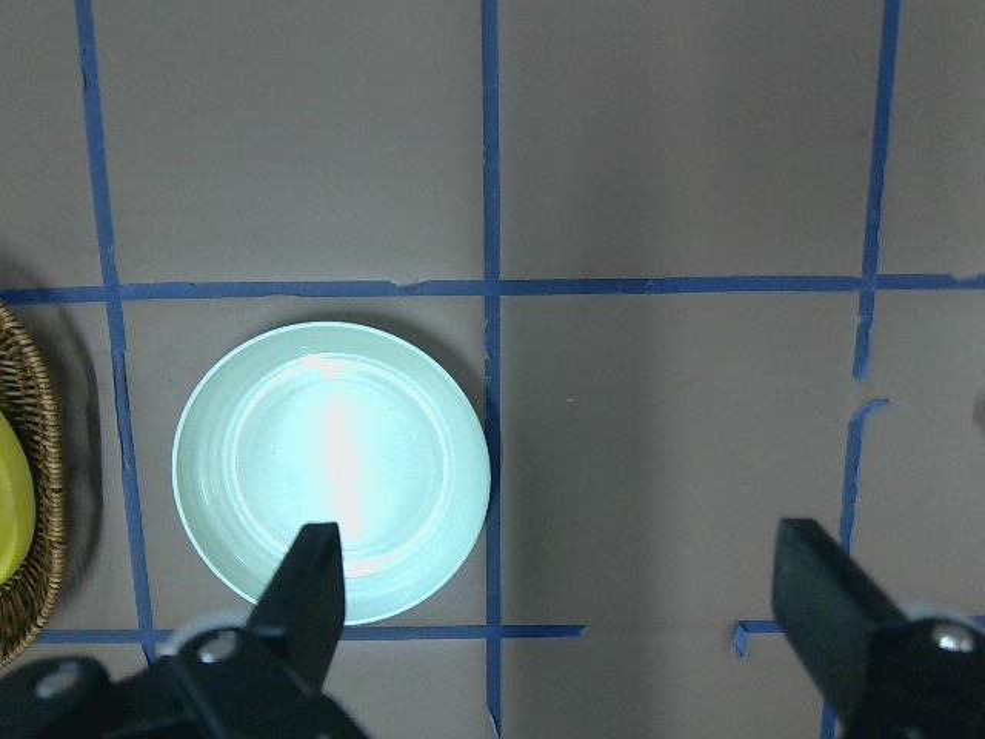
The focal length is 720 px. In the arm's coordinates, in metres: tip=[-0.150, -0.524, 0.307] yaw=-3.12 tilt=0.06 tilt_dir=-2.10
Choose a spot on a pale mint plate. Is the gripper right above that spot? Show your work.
Pale mint plate: pixel (323, 422)
Where the gripper would land: (518, 355)
Offset right in the image: about -0.125 m
Offset up in the image: about -0.040 m
Image right, in the arm's axes = (cos(yaw), sin(yaw)) = (cos(-3.12), sin(-3.12)) = (-1.000, -0.022)
Image up, in the arm's axes = (-sin(yaw), cos(yaw)) = (0.022, -1.000)
Move = offset right * image right + offset up * image up = -0.125 * (-1.000, -0.022) + (-0.040) * (0.022, -1.000) = (0.124, 0.043) m
Target = tip + move = (-0.150, -0.524) + (0.124, 0.043) = (-0.026, -0.481) m
Distance to move = sqrt(0.124^2 + 0.043^2) = 0.131 m
Lined up (within 0.02 m)? 0.131 >= 0.02, so no
